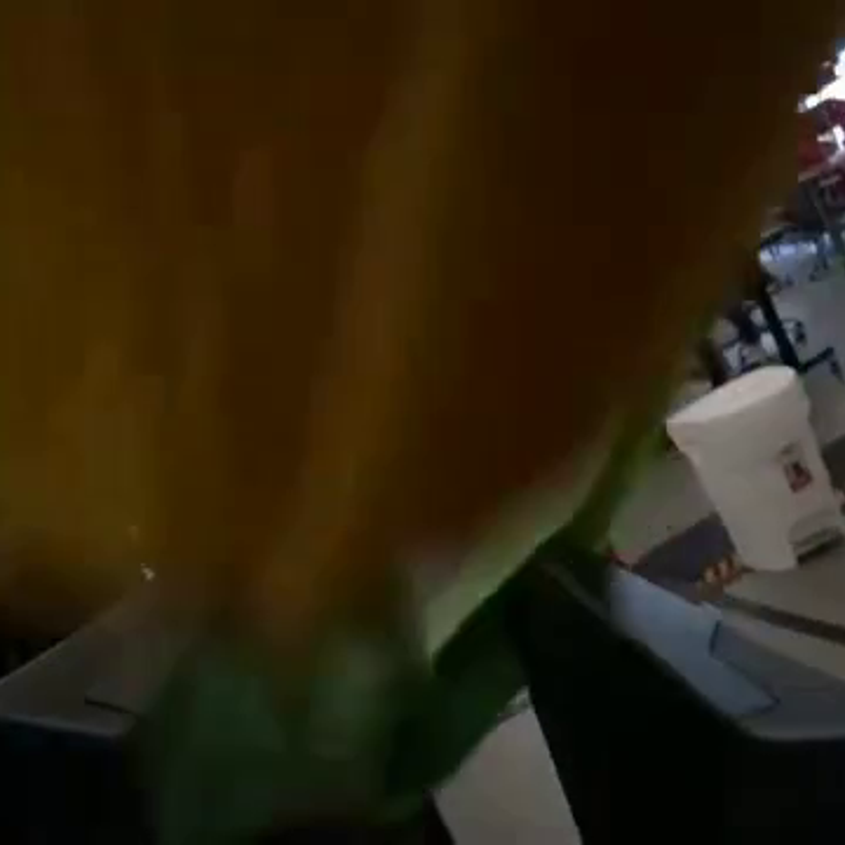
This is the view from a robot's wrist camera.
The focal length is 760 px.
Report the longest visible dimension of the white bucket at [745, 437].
62 cm

